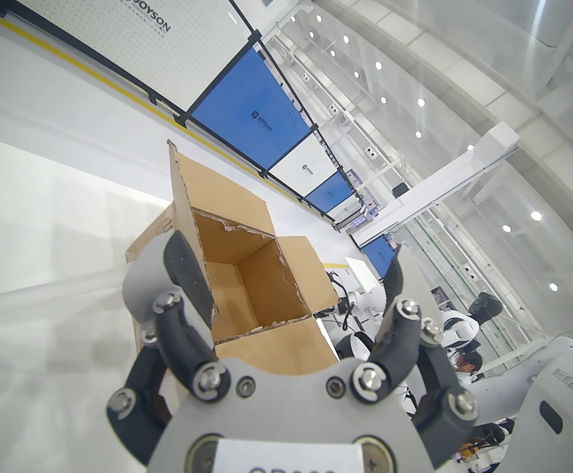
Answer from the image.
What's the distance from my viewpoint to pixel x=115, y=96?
Approximately 163.9 cm.
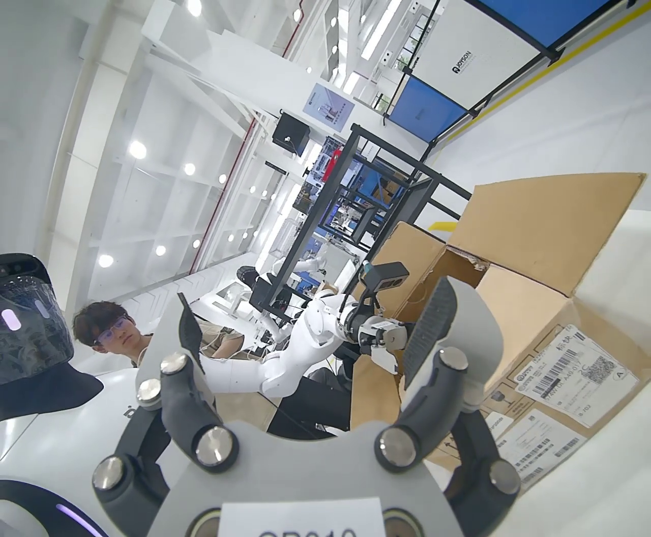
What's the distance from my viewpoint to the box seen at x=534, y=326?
Approximately 22.4 cm.
